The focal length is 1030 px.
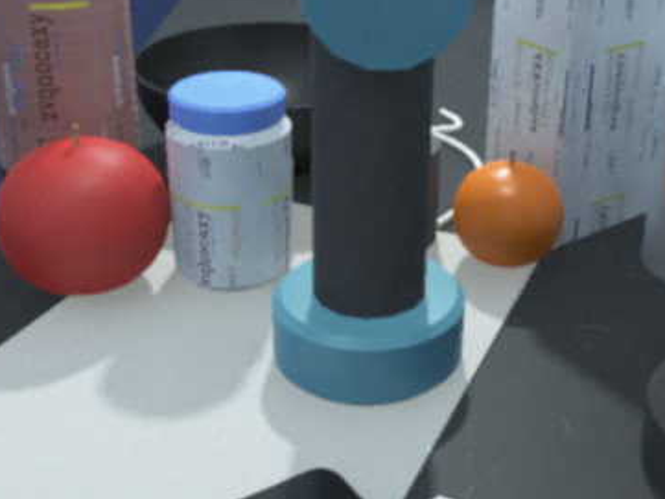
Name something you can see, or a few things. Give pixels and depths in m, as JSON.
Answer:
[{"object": "box", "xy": [586, 69], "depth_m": 0.539}]

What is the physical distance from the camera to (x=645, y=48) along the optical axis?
22.08 inches

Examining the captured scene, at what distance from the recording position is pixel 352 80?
1.322 ft

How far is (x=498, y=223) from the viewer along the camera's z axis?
52.9 centimetres

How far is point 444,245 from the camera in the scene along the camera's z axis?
0.586m

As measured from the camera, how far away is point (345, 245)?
439mm

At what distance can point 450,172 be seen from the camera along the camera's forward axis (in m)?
0.681

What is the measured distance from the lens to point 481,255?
0.545 meters

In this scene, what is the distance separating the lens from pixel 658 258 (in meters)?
0.550
